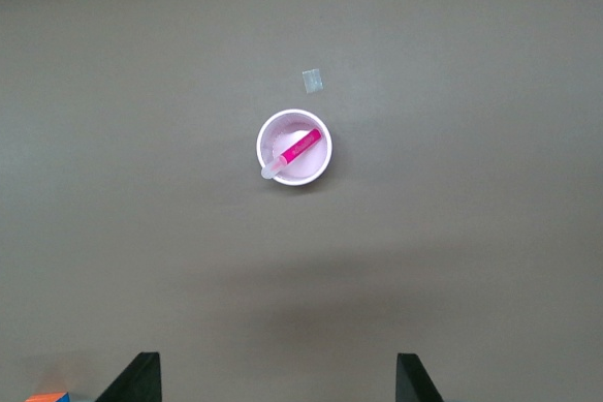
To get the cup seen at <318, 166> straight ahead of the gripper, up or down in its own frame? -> up
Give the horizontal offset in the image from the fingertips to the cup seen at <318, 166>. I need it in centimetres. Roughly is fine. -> right: 3 cm
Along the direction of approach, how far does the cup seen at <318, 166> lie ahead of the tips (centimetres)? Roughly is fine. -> about 39 cm
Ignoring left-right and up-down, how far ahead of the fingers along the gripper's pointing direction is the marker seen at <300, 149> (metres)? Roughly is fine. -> about 0.36 m
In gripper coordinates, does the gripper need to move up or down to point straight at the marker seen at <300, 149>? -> up
